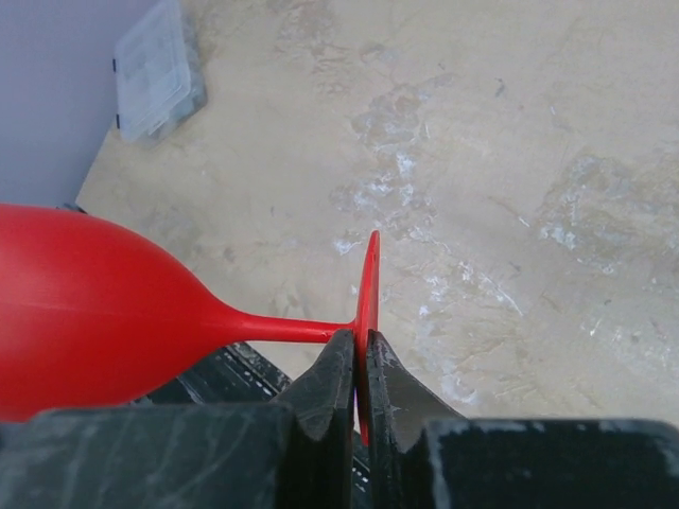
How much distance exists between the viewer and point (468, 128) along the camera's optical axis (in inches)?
16.39

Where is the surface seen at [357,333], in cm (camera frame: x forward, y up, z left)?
(13.5, -2.3, -0.5)

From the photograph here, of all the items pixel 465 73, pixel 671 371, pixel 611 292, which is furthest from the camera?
pixel 465 73

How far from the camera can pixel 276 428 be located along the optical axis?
0.033 metres

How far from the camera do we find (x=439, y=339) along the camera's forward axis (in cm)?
38.4

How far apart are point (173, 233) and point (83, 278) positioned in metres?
0.491

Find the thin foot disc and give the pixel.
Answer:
(369,286)

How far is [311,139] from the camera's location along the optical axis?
1.721ft

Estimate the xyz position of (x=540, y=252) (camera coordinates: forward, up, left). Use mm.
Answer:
(354, 1, -159)

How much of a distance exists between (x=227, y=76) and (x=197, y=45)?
11.0 centimetres

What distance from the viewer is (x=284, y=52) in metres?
0.587

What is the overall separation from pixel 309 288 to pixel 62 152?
55.7 cm

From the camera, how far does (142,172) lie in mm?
704

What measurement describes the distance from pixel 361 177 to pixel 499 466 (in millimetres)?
452

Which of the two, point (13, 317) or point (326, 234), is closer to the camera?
point (13, 317)

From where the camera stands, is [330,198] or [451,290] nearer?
[451,290]

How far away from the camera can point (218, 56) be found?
2.190 feet

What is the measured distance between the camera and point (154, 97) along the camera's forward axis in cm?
66.1
